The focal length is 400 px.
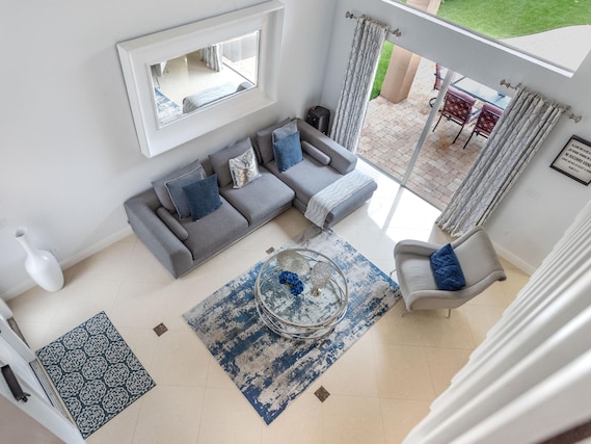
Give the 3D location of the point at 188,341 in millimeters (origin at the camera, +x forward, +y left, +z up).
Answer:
(4225, 1149, -1280)

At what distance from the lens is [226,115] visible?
5.15 m

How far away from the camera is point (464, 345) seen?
14.8ft

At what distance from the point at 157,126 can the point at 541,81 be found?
4.15 m

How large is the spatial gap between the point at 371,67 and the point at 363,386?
405 centimetres

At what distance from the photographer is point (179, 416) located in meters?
3.72

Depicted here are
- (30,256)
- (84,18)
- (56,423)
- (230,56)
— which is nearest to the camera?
(56,423)

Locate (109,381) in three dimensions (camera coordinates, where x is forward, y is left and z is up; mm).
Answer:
(3864, 1832, -1564)

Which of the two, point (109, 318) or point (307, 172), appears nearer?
point (109, 318)

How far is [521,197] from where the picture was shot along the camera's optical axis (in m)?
4.94

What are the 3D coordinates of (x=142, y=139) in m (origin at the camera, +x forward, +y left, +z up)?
(4.38, 1.70, 0.91)

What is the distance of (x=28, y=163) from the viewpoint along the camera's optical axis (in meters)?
3.71

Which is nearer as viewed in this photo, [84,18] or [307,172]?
[84,18]

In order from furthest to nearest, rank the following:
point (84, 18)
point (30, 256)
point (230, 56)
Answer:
point (230, 56)
point (30, 256)
point (84, 18)

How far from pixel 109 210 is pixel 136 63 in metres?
1.77

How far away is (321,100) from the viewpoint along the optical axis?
21.7ft

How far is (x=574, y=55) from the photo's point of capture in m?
4.02

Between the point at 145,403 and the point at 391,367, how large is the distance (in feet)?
8.23

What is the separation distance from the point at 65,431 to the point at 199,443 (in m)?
1.16

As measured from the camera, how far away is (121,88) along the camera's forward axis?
3.95m

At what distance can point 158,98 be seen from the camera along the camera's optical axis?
4388 mm

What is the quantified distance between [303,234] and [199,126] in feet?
6.40
